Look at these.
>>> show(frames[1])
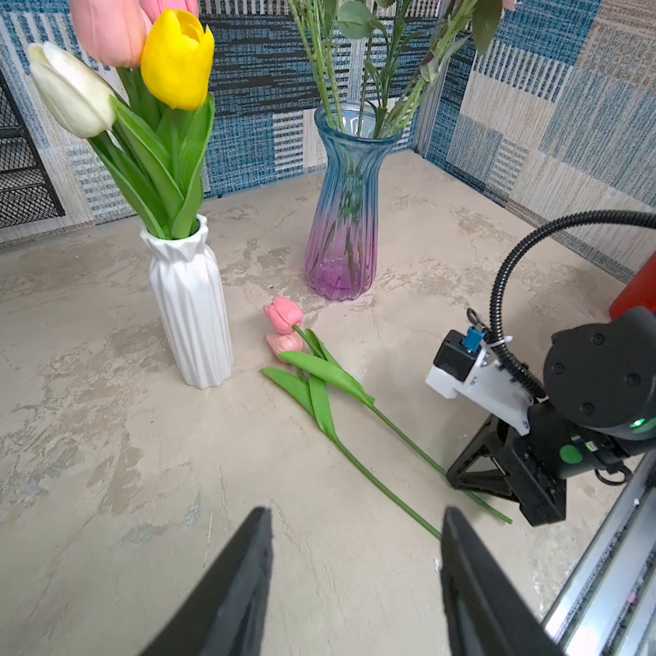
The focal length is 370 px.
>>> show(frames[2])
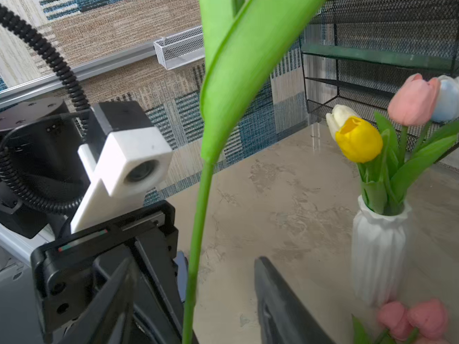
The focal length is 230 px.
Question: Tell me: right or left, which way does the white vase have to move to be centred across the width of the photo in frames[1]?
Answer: Right.

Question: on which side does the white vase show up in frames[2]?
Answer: Right.

